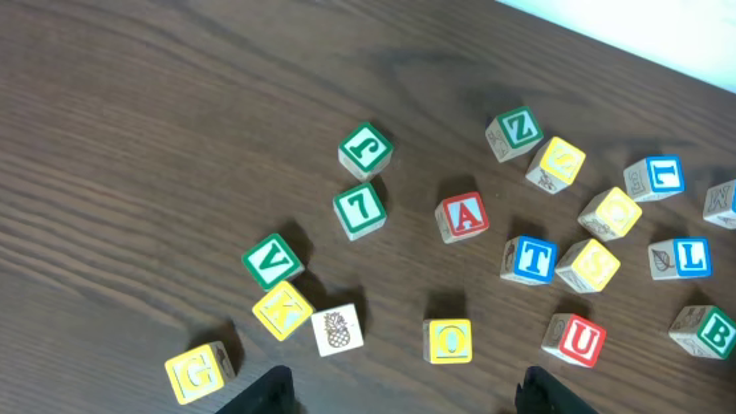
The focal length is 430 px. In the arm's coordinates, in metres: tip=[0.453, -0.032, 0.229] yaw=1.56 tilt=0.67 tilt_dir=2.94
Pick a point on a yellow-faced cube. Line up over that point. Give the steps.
Yellow-faced cube: at (284, 309)
Spot straight below the gripper: (357, 346)
Gap right in the image ≈ -0.050 m
Gap up in the image ≈ 0.024 m
Image right, in the arm's axes = (cos(yaw), sin(yaw)) = (cos(1.56), sin(1.56)) = (0.011, 1.000)
Image up, in the arm's axes = (-sin(yaw), cos(yaw)) = (-1.000, 0.011)
Move = gap right * image right + gap up * image up = -0.050 * (0.011, 1.000) + 0.024 * (-1.000, 0.011) = (-0.025, -0.050) m
New position = tip + move = (0.453, -0.032) + (-0.025, -0.050) = (0.428, -0.082) m
Distance to move = sqrt((-0.025)^2 + (-0.050)^2) = 0.056 m
Lined up before moving (within 0.02 m)? 0.056 >= 0.02, so no
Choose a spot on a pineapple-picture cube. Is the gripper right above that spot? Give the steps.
Pineapple-picture cube: at (334, 323)
Spot straight below the gripper: (357, 346)
Gap right in the image ≈ -0.016 m
Gap up in the image ≈ 0.016 m
Image right, in the arm's axes = (cos(yaw), sin(yaw)) = (cos(1.56), sin(1.56)) = (0.011, 1.000)
Image up, in the arm's axes = (-sin(yaw), cos(yaw)) = (-1.000, 0.011)
Move = gap right * image right + gap up * image up = -0.016 * (0.011, 1.000) + 0.016 * (-1.000, 0.011) = (-0.016, -0.016) m
New position = tip + move = (0.453, -0.032) + (-0.016, -0.016) = (0.437, -0.048) m
Distance to move = sqrt((-0.016)^2 + (-0.016)^2) = 0.023 m
Lined up (within 0.02 m)? 0.023 >= 0.02, so no
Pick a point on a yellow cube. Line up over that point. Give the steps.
Yellow cube: at (446, 331)
Spot straight below the gripper: (357, 346)
Gap right in the image ≈ 0.062 m
Gap up in the image ≈ 0.012 m
Image right, in the arm's axes = (cos(yaw), sin(yaw)) = (cos(1.56), sin(1.56)) = (0.011, 1.000)
Image up, in the arm's axes = (-sin(yaw), cos(yaw)) = (-1.000, 0.011)
Move = gap right * image right + gap up * image up = 0.062 * (0.011, 1.000) + 0.012 * (-1.000, 0.011) = (-0.011, 0.062) m
New position = tip + move = (0.453, -0.032) + (-0.011, 0.062) = (0.442, 0.030) m
Distance to move = sqrt((-0.011)^2 + 0.062^2) = 0.063 m
Lined up before moving (within 0.02 m)? 0.063 >= 0.02, so no
